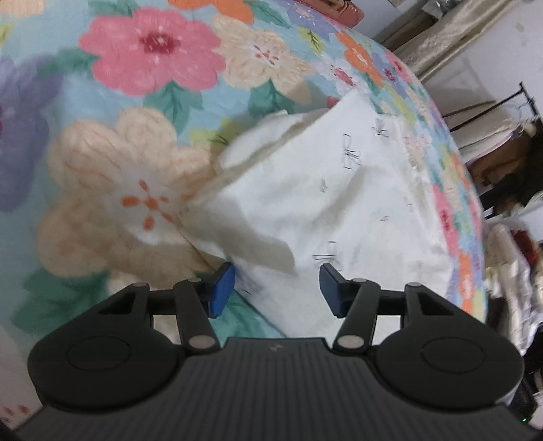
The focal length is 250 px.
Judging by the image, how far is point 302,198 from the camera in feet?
0.671

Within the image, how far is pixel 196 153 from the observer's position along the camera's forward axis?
0.616 ft

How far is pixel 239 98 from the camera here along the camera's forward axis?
0.762ft

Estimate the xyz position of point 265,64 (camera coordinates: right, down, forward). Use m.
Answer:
(-0.012, -0.178, 0.273)

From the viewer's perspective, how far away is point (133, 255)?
128 millimetres

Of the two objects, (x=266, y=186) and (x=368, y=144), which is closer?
(x=266, y=186)

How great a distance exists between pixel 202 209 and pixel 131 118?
97 millimetres

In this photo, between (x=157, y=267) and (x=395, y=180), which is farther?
(x=395, y=180)

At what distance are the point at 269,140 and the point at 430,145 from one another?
551 millimetres

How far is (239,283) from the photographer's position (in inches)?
6.14

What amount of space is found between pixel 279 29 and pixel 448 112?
145.0cm

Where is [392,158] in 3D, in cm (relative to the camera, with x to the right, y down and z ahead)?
(15.4, -6.8, 30.1)

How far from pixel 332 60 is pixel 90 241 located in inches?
17.37

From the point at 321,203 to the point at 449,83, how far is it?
163.7 cm

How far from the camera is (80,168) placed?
0.124 meters

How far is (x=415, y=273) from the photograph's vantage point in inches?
10.36

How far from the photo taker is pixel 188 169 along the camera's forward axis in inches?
7.06

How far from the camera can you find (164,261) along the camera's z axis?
0.136m

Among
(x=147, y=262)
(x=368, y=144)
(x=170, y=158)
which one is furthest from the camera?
(x=368, y=144)

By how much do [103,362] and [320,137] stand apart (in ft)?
0.744

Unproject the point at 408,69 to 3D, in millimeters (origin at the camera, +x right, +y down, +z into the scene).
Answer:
(529, -562, 787)

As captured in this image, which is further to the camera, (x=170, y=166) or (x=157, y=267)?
(x=170, y=166)

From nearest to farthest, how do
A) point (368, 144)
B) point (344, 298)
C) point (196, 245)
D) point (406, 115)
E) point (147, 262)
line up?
point (344, 298) < point (147, 262) < point (196, 245) < point (368, 144) < point (406, 115)
